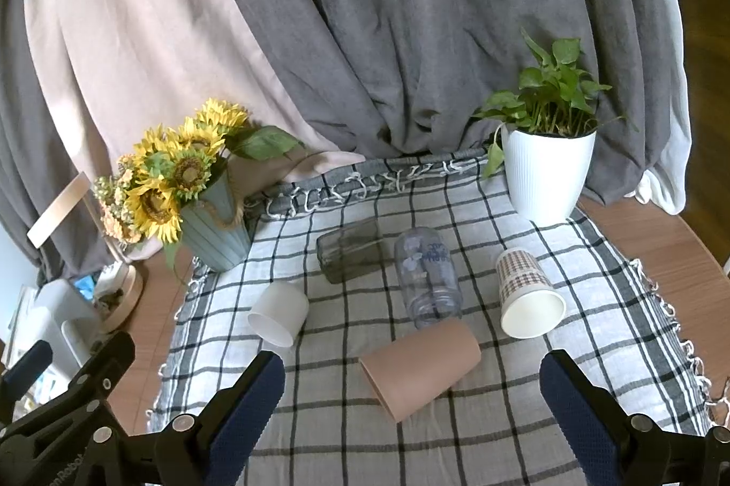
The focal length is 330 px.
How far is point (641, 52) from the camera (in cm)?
32.3
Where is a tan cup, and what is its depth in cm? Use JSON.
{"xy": [407, 372], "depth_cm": 28.3}
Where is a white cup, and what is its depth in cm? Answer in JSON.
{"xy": [277, 317], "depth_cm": 36.1}
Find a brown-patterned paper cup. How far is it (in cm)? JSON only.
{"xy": [533, 307], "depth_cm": 32.8}
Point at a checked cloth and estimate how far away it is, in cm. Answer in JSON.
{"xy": [479, 483], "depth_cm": 25.3}
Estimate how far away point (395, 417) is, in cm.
27.5
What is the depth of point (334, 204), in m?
0.60
